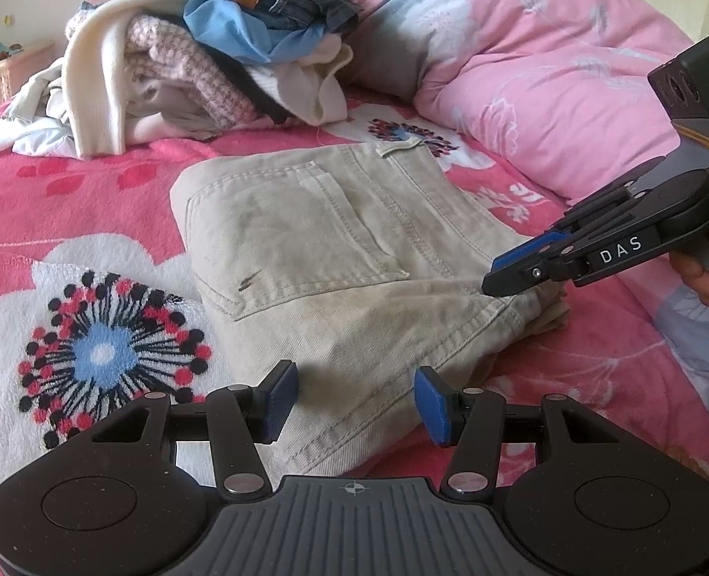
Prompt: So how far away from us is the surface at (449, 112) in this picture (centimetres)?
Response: 52.6

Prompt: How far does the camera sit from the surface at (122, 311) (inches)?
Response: 8.1

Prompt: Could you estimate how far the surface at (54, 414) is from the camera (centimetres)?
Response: 15.0

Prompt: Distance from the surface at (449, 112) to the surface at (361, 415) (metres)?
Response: 0.512

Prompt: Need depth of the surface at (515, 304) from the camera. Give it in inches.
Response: 8.3

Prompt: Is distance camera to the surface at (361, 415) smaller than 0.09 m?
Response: no

